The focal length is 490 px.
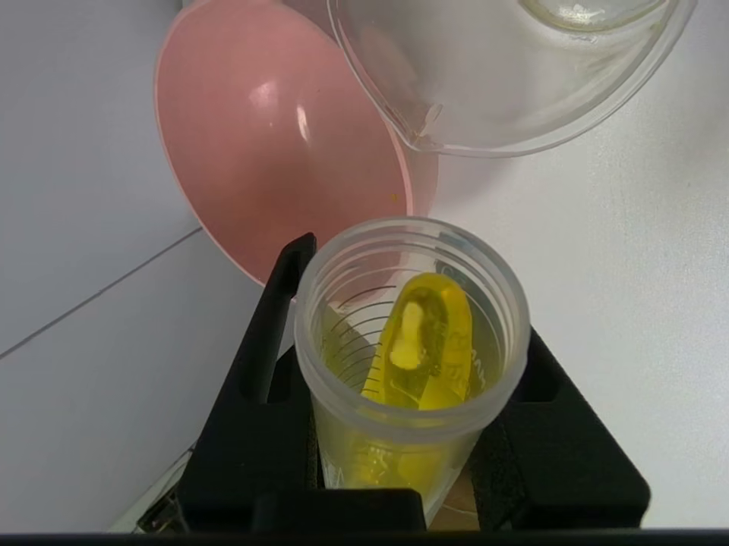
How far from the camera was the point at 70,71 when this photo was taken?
0.255 metres

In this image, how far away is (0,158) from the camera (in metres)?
0.247

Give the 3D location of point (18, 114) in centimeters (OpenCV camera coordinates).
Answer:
(-18.0, -8.3, 24.3)

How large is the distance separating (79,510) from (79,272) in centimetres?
28.1

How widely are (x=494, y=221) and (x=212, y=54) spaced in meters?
0.164

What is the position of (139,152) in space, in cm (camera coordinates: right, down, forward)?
(-15.5, -8.3, 32.8)

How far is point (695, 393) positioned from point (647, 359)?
0.089 ft

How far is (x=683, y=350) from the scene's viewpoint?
0.241 m

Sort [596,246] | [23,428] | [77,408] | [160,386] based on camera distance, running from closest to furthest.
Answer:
[596,246], [23,428], [77,408], [160,386]

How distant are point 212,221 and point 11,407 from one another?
0.223m

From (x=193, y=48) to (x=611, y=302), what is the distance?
0.235m

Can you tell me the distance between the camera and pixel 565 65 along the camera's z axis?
202 millimetres

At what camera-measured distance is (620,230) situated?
0.227 metres

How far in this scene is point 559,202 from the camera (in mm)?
235

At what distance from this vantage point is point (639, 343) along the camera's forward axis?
0.827 ft

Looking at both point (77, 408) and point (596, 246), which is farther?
point (77, 408)

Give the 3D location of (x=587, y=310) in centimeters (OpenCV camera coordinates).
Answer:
(11.5, 1.9, 25.9)

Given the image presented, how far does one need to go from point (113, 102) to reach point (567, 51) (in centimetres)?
25.2

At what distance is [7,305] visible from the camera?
0.298 metres

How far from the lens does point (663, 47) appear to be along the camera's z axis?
0.182 meters

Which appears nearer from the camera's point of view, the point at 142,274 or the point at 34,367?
the point at 34,367

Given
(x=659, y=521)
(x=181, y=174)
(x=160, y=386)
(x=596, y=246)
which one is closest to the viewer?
(x=596, y=246)

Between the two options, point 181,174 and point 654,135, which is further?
point 181,174
